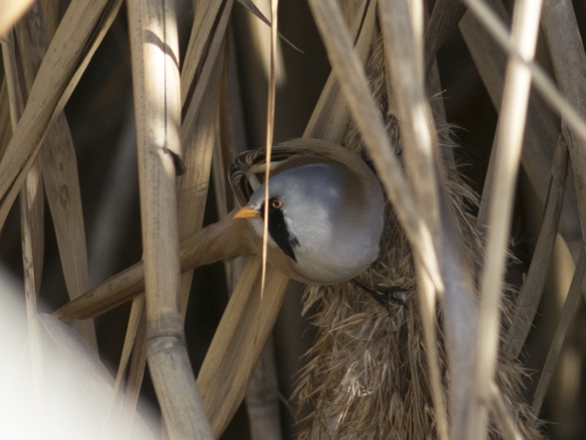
The estimated depth of the bird seen at (297,213) from the camera is 33.9 cm.
The real-world width of the bird seen at (297,213) is close to 4.4 cm.
